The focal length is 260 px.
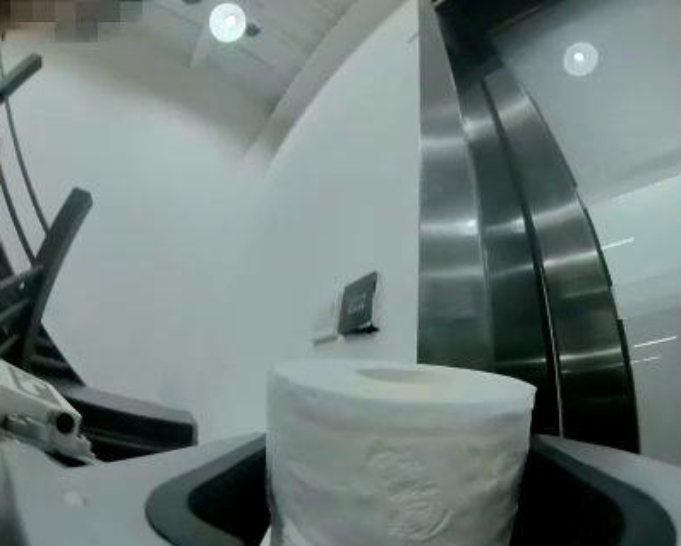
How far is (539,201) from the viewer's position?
15.03 inches

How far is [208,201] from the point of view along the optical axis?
3.62 m

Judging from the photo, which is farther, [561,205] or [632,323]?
[561,205]

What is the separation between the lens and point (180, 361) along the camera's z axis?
2.78 metres

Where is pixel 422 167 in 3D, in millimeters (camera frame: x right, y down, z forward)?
(108, -150, 341)

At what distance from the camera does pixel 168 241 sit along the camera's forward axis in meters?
3.21

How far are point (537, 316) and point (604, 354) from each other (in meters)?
0.11

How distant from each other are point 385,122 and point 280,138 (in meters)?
4.23

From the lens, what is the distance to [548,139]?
40.8cm

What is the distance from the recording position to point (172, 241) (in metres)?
3.23

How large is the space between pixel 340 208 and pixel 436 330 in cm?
50.9

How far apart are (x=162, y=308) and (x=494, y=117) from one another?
3.53m

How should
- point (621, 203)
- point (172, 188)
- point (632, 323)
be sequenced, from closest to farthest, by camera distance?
point (632, 323)
point (621, 203)
point (172, 188)

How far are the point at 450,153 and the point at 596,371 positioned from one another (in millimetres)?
347

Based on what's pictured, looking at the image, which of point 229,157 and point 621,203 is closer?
point 621,203

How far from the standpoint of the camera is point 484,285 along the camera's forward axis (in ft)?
0.63

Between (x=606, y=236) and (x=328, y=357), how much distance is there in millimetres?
508

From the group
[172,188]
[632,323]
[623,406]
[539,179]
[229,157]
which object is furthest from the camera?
[229,157]

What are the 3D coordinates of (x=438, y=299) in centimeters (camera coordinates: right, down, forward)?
(9.1, 2.4, 22.9)

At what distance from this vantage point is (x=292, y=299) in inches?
27.52

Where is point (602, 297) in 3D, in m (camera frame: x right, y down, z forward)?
(0.354, 0.021, 0.241)

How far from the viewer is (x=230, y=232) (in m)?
3.59

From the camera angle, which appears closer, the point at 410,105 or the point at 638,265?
the point at 638,265
